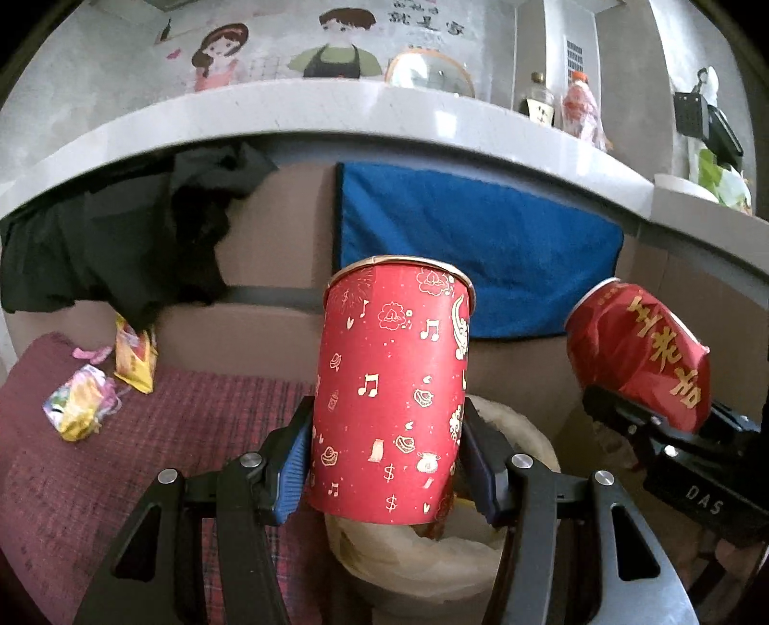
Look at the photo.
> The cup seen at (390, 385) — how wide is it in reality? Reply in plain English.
5 centimeters
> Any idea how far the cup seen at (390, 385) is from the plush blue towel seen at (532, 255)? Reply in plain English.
~26 centimeters
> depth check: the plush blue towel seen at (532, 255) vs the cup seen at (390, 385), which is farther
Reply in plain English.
The plush blue towel lies farther out.
